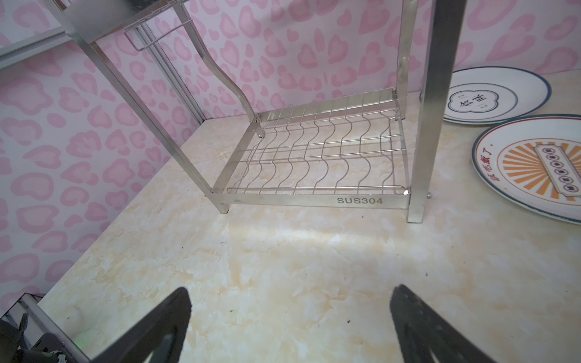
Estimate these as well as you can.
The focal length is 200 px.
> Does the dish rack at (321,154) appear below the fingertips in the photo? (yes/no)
no
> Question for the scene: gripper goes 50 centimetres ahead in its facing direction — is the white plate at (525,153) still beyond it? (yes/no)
no
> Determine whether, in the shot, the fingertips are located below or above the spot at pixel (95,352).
above
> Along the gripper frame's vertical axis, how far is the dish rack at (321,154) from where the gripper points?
down by 7.4 centimetres
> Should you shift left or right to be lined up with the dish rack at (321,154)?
right
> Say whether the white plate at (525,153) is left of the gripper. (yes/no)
no
